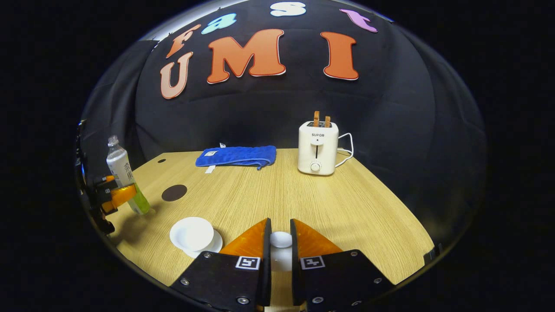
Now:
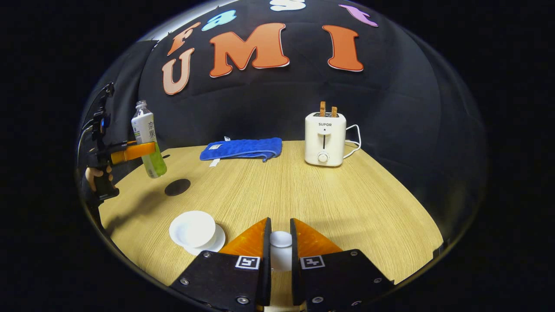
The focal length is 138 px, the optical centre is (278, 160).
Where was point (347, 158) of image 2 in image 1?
[339, 167]
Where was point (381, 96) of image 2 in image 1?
[375, 105]
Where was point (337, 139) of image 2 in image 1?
[329, 149]
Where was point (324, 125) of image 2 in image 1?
[317, 135]
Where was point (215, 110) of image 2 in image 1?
[211, 116]
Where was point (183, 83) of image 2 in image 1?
[180, 88]
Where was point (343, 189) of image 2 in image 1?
[334, 197]
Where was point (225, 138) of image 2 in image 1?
[221, 145]
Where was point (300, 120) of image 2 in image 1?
[294, 129]
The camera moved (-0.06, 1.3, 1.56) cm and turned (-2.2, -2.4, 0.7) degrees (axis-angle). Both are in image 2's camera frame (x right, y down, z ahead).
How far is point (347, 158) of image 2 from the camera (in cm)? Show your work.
In image 1: (339, 167)
Lens distortion: too large to triangulate
Estimated depth ≈ 45.8 cm
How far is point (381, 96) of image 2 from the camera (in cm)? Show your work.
In image 1: (375, 105)
Lens distortion: too large to triangulate
Estimated depth ≈ 42.9 cm
